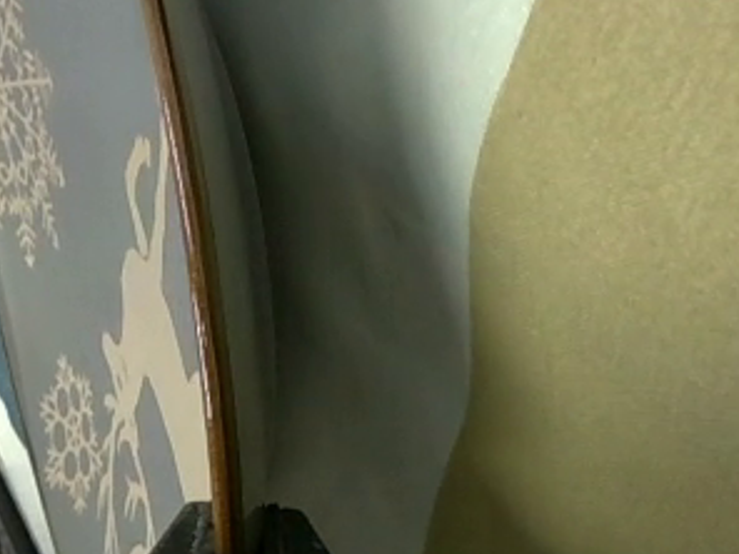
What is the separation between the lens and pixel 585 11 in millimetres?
100

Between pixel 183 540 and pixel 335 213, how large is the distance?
51 millimetres

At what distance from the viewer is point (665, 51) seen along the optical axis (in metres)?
0.094

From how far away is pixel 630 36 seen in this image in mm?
96

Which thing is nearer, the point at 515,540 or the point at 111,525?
the point at 515,540

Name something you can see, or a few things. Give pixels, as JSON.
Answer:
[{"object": "plate", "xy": [53, 163]}]

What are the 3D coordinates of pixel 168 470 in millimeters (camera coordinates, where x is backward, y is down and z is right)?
(-173, 35, -36)

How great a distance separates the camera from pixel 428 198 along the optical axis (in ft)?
0.406

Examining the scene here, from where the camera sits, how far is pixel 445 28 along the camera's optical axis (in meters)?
0.117

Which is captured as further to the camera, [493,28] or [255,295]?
[255,295]

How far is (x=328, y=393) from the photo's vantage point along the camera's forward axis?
0.500 feet

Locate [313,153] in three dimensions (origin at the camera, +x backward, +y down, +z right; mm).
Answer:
(-144, -18, -8)

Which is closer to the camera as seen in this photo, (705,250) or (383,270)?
(705,250)

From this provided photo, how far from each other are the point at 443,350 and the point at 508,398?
0.011 metres

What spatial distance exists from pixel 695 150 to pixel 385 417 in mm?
63

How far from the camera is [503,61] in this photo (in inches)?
4.34

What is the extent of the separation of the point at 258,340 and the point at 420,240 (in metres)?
0.026

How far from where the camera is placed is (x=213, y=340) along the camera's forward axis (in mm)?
121
